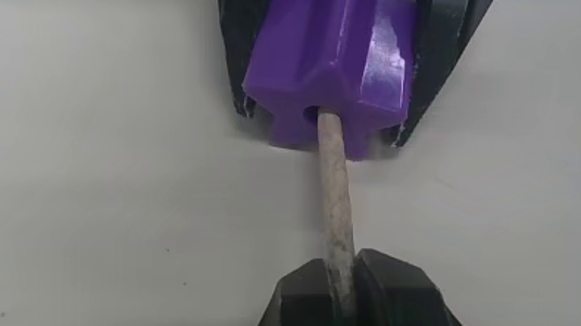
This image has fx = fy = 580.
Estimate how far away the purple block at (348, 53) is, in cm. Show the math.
True span ≈ 3.2 cm
Edge pixels: (258, 36), (414, 66)
Span in the image = sqrt((414 - 258)^2 + (66 - 36)^2) = 159 px
Distance from the camera = focal length * true span / span in the image = 580 * 3.2 / 159 = 11.7 cm
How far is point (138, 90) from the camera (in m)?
0.135
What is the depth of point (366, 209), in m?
0.128
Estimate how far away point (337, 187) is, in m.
0.111
